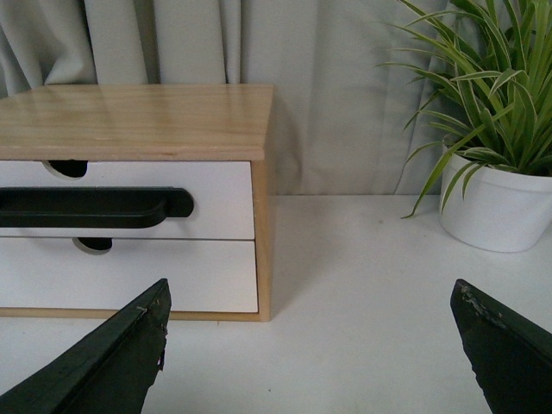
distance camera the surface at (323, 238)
Approx. 52.3 centimeters.
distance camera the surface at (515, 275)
Approx. 44.8 centimeters.
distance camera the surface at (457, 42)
Approx. 44.8 centimeters.
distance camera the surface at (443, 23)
Approx. 45.4 centimeters.
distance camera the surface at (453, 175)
Approx. 47.4 centimeters.
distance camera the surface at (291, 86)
Approx. 51.8 centimeters.
